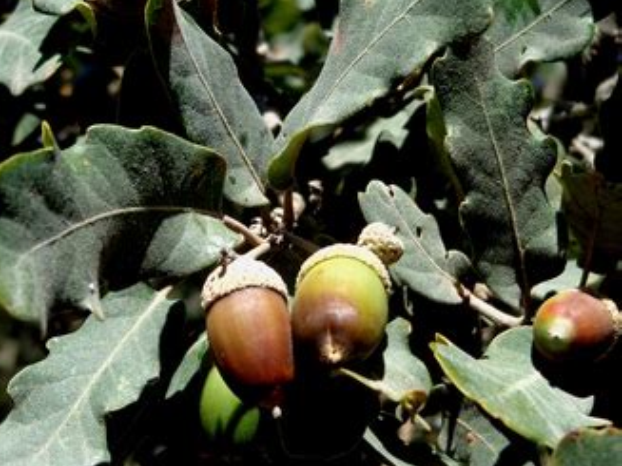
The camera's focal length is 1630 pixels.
(1) Measure the width of the acorn at (250, 330) from the image. Give it in millimetres.
Solution: 13 mm
(2) Determine whether the green acorn at (345, 297) is wider than 30 mm. Write 1 for yes and 0 for no.
Solution: 0
(3) I want to know how far the acorn cluster at (299, 320) is from the green acorn at (345, 297). Give it in millimetres.
Solution: 10 mm
